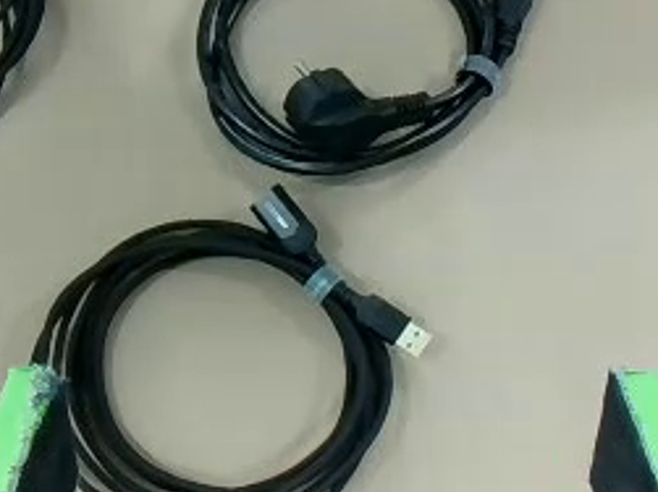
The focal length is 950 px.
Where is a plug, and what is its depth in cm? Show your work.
Pixel: (334, 116)
Opposite edges: (287, 98), (393, 130)
Apparent size = √((393 - 287)² + (130 - 98)²) = 111 px
Physical size ≈ 5.2 cm
Distance = focal length × physical size / apparent size = 950 × 5.2 / 111 = 44.5 cm
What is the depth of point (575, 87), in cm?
47.4
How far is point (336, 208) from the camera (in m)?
0.456
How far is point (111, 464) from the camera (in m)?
0.401
